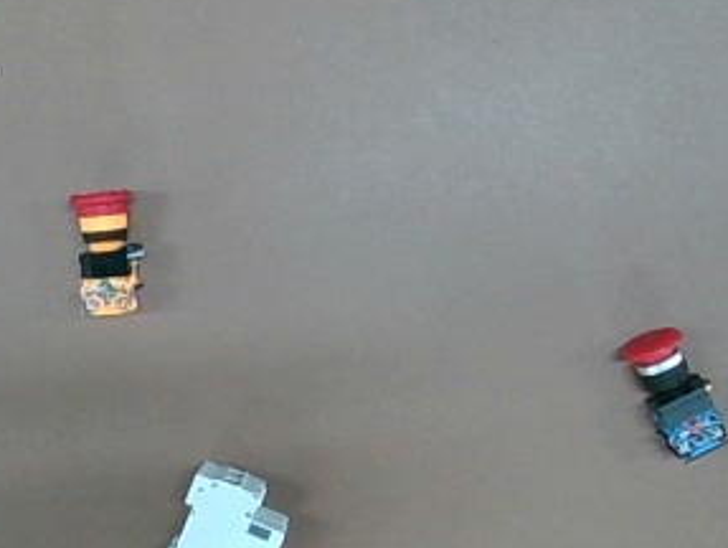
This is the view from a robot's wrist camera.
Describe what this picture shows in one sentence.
Two push-buttons with red mushroom caps and a white moulded electrical part lie spread out on a plain grayish-brown surface.
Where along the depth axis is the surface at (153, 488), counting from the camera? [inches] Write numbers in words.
twenty-five inches
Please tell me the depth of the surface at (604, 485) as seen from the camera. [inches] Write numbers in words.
twenty-five inches
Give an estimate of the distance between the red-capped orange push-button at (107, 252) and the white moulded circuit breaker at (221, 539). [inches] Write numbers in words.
eight inches
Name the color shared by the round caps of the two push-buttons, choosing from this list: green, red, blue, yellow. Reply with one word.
Red
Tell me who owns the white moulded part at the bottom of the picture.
I can't tell who owns it from the photo.
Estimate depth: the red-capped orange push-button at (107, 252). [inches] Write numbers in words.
twenty-four inches
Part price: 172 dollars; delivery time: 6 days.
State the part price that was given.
172 dollars
